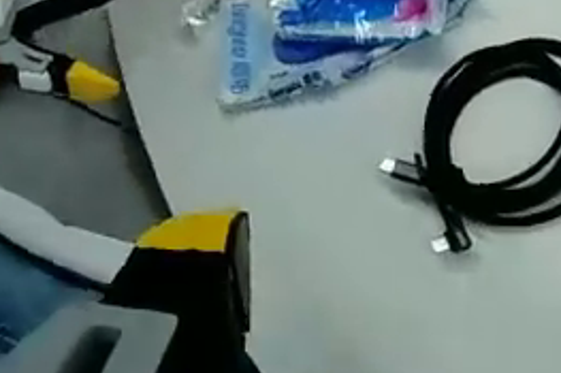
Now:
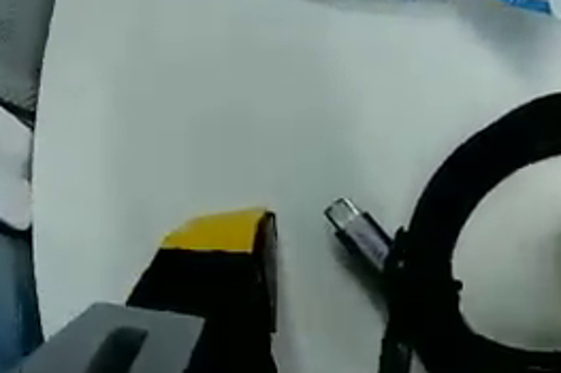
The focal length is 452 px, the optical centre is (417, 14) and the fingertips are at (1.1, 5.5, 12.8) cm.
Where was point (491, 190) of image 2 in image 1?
[455, 120]
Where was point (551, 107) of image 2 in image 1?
[472, 62]
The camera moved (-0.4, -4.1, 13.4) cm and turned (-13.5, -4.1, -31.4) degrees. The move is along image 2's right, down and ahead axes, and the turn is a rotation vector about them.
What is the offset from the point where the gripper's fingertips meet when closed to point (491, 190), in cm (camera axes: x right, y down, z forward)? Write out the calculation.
Match in image 1: (455, 120)
Lens distortion: large, but it has little effect on this depth
Without the rotation = (455, 120) rotated by (13.5, 4.1, 31.4) degrees = (453, 30)
Disparity in y = 30 - 190 = -160 px
Pixels from centre = 30 - 14 = 16 px
Depth = (focal length * move down - pixels from centre * move ahead) / disparity = (452 * (-4.1) - 16 * 13.4) / (-160) = (-1853.2 - 214.4) / (-160) = -2067.6 / (-160) = 12.9 cm
Right of the camera: about 2.3 cm
Down from the camera: about 5.4 cm
From the fingertips = (right, down, depth) - fingertips = (2.3, 5.4, 12.9) - (1.1, 5.5, 12.8) = (1.2, -0.1, 0.1) cm
Between the fingers? yes
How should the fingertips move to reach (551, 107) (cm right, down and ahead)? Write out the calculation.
Match in image 1: (472, 62)
Lens distortion: small
Without the rotation = (472, 62) rotated by (13.5, 4.1, 31.4) degrees = (499, -9)
Disparity in y = -9 - 107 = -116 px
Pixels from centre = -9 - 14 = -23 px
Depth = (focal length * move down - pixels from centre * move ahead) / disparity = (452 * (-4.1) - (-23) * 13.4) / (-116) = (-1853.2 - (-308.2)) / (-116) = -1545 / (-116) = 13.3 cm
Right of the camera: about 4.1 cm
Down from the camera: about 2.9 cm
From the fingertips = (right, down, depth) - fingertips = (4.1, 2.9, 13.3) - (1.1, 5.5, 12.8) = (3.0, -2.6, 0.5) cm
Between the fingers? no
